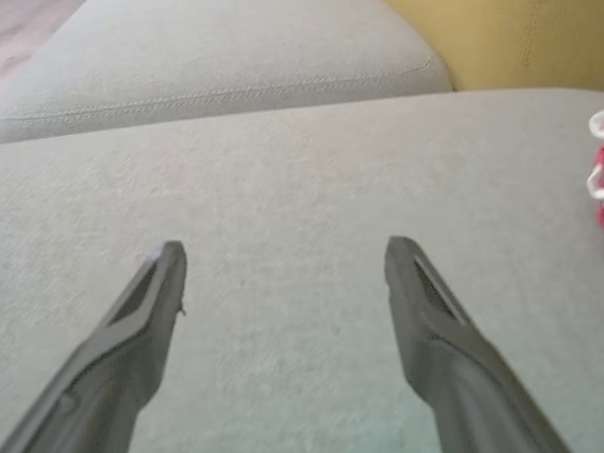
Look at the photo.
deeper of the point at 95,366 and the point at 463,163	the point at 463,163
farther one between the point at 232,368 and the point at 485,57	the point at 485,57
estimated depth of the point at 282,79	53.9 cm
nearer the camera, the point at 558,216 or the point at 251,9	the point at 558,216
